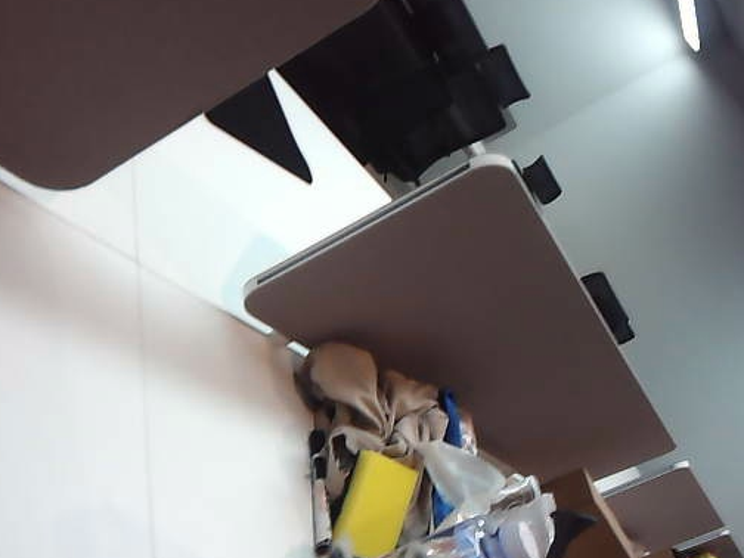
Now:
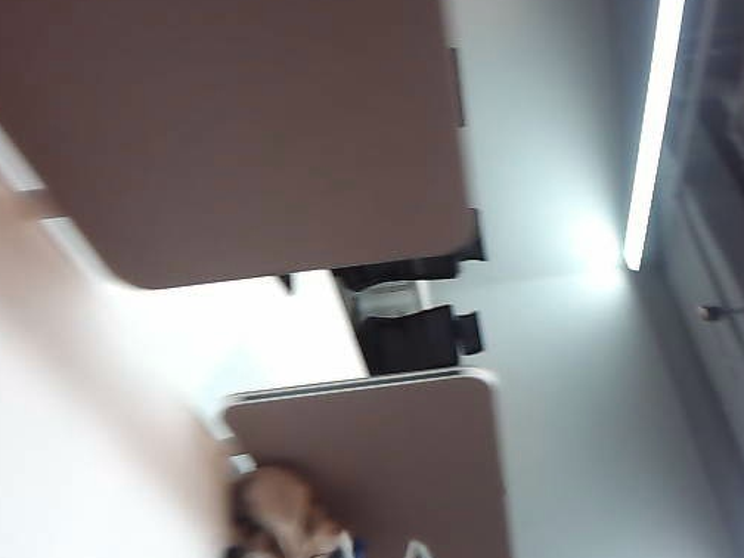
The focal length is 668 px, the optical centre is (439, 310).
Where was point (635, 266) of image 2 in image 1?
[697, 44]
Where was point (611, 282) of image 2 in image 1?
[679, 72]
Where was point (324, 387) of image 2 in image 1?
[334, 238]
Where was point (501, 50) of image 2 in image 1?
out of view
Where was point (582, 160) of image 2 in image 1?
out of view
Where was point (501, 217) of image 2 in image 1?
[536, 50]
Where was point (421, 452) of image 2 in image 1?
[472, 276]
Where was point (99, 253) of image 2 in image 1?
[0, 159]
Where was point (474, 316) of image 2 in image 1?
[541, 162]
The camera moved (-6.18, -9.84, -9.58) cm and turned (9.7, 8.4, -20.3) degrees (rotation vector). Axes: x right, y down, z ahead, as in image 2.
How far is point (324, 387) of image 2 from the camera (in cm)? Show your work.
Match in image 1: (334, 238)
Lens distortion: small
Without the rotation = (334, 238) rotated by (-9.7, -8.4, 20.3) degrees = (246, 299)
Disparity in y = 299 − 387 = -88 px
Pixels from centre = 299 − 310 = -11 px
Depth = (focal length × move down − pixels from centre × move ahead) ÷ disparity = (668 × (-9.84) − (-11) × (-9.58)) ÷ (-88) = (-6573.12 − 105.38) ÷ (-88) = -6678.5 ÷ (-88) = 75.9 cm
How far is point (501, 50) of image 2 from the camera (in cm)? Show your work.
Match in image 1: out of view, so can't triangulate
Estimated depth ≈ 540.3 cm
